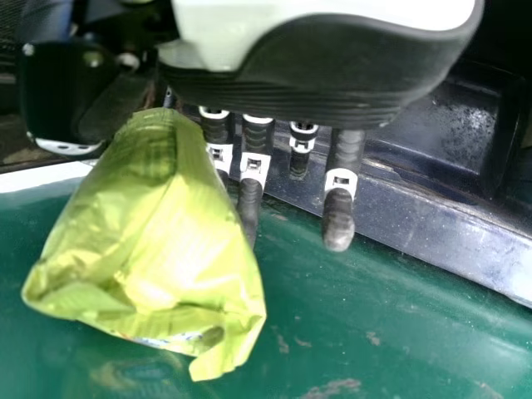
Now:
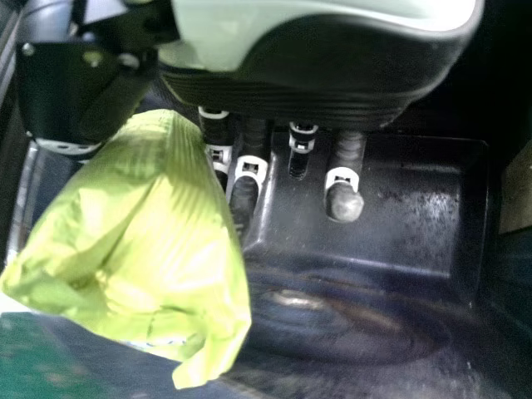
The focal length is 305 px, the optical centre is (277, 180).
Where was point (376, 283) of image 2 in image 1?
[421, 169]
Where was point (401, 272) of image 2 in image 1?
[443, 165]
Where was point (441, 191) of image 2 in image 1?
[483, 108]
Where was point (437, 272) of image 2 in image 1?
[470, 169]
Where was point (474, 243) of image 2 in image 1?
[501, 153]
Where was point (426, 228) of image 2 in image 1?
[466, 134]
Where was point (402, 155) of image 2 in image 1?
[457, 73]
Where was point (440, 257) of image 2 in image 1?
[474, 159]
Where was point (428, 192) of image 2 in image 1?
[473, 107]
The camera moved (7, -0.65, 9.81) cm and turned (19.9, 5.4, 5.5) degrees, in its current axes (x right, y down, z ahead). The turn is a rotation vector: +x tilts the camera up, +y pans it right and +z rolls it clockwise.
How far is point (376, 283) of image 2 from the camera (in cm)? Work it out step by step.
Match in image 1: (421, 169)
Lens distortion: too large to triangulate
Depth: about 35.9 cm
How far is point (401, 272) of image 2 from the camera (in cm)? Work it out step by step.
Match in image 1: (443, 165)
Lens distortion: too large to triangulate
Depth: about 35.8 cm
